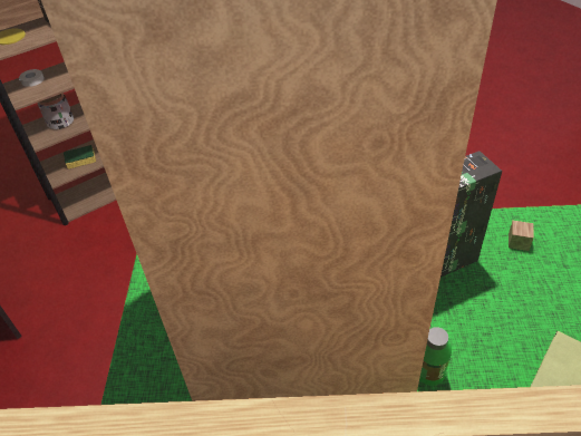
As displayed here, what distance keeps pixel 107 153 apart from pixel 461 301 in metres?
0.704

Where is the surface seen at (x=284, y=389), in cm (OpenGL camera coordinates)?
(-0.7, -22.4, -76.4)

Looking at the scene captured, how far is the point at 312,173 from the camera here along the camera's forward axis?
493 mm

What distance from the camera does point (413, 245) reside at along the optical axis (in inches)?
22.58

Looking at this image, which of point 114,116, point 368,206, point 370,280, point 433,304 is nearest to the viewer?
point 114,116

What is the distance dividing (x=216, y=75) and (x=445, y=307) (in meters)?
0.688

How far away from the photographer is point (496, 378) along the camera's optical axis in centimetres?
88.0

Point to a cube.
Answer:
[521,235]

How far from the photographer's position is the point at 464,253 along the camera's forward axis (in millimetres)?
997

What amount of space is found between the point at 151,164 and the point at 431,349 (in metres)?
0.528

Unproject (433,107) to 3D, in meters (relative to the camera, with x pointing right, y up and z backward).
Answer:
(0.113, 0.087, -0.453)

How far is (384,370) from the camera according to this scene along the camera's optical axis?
75.0 cm

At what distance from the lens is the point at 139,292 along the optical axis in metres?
1.033

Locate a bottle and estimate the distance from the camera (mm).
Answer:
(436, 357), 827 mm

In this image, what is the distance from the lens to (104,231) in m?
2.042

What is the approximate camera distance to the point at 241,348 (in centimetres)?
68.3

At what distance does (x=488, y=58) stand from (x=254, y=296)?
2427 millimetres

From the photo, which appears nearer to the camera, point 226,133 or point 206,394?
point 226,133

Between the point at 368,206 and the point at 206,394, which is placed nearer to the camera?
the point at 368,206
